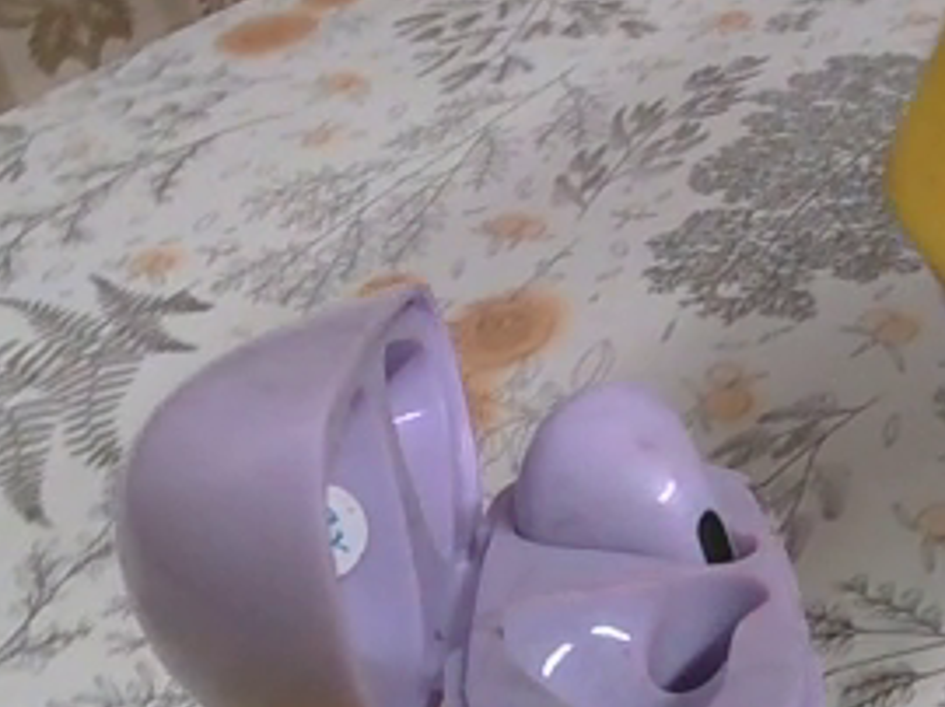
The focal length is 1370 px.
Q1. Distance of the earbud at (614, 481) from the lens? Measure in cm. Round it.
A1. 9 centimetres

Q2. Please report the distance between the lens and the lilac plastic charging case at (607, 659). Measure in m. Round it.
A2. 0.08 metres

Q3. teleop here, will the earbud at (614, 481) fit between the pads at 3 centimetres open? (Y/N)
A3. Y

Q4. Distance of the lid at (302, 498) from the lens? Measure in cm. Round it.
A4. 6 centimetres

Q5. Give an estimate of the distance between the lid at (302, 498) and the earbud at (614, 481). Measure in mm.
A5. 29 millimetres

